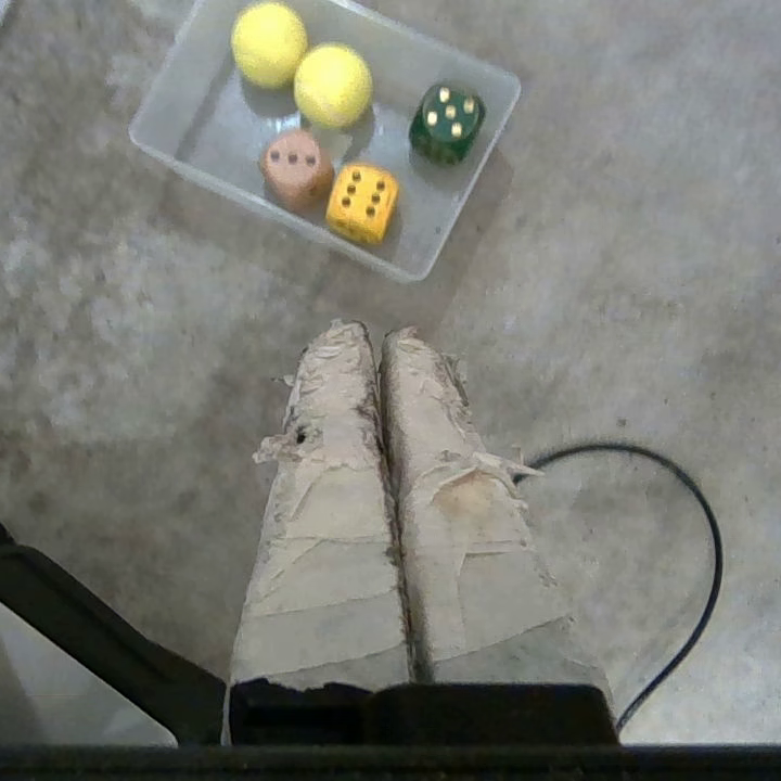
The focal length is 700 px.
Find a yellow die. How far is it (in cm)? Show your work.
Pixel: (362, 199)
Edges: (350, 238), (374, 166)
Apparent size = √((374 - 350)² + (238 - 166)²) = 76 px
Physical size ≈ 6.1 cm
Distance = focal length × physical size / apparent size = 700 × 6.1 / 76 = 56.2 cm
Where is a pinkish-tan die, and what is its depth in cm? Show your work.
Pixel: (295, 166)
Edges: (275, 139), (320, 204)
Apparent size = √((320 - 275)² + (204 - 139)²) = 79 px
Physical size ≈ 6.6 cm
Distance = focal length × physical size / apparent size = 700 × 6.6 / 79 = 58.5 cm
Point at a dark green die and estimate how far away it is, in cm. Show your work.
Pixel: (449, 117)
Edges: (419, 111), (476, 137)
Apparent size = √((476 - 419)² + (137 - 111)²) = 63 px
Physical size ≈ 5.1 cm
Distance = focal length × physical size / apparent size = 700 × 5.1 / 63 = 56.7 cm
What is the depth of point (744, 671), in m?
0.58
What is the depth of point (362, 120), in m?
0.62
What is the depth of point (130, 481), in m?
0.62
